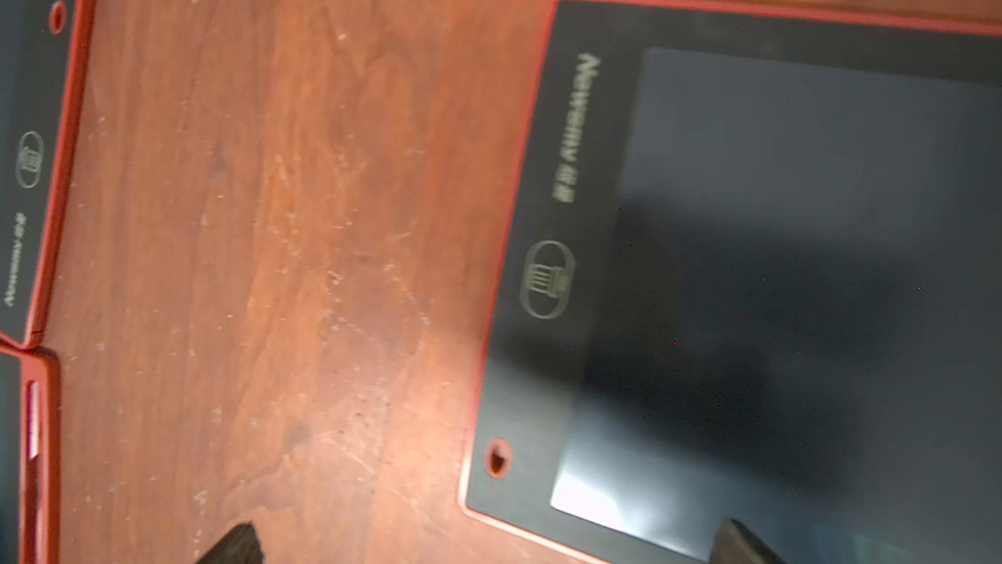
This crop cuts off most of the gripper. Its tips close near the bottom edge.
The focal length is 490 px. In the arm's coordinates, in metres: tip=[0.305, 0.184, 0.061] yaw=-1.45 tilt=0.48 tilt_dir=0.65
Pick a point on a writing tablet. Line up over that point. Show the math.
Writing tablet: pixel (874, 295)
Going straight down, the gripper lands at: (539, 454)
Error right in the image ≈ 0.081 m
Error up in the image ≈ 0.045 m
Image right, in the arm's axes = (cos(yaw), sin(yaw)) = (cos(-1.45), sin(-1.45)) = (0.121, -0.993)
Image up, in the arm's axes = (-sin(yaw), cos(yaw)) = (0.993, 0.121)
Move = error right × image right + error up × image up = 0.081 × (0.121, -0.993) + 0.045 × (0.993, 0.121) = (0.054, -0.075) m
New position = tip + move = (0.305, 0.184) + (0.054, -0.075) = (0.359, 0.109) m
Distance to move = √(0.054² + (-0.075)²) = 0.092 m
Already lined up (within 0.02 m)? 0.092 ≥ 0.02, so no
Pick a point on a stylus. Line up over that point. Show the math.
Stylus: pixel (33, 447)
Going straight down, the gripper lands at: (539, 454)
Error right in the image ≈ -0.206 m
Error up in the image ≈ -0.021 m
Image right, in the arm's axes = (cos(yaw), sin(yaw)) = (cos(-1.45), sin(-1.45)) = (0.121, -0.993)
Image up, in the arm's axes = (-sin(yaw), cos(yaw)) = (0.993, 0.121)
Move = error right × image right + error up × image up = -0.206 × (0.121, -0.993) + (-0.021) × (0.993, 0.121) = (-0.046, 0.202) m
New position = tip + move = (0.305, 0.184) + (-0.046, 0.202) = (0.259, 0.386) m
Distance to move = √((-0.046)² + 0.202²) = 0.207 m
Already lined up (within 0.02 m)? 0.207 ≥ 0.02, so no
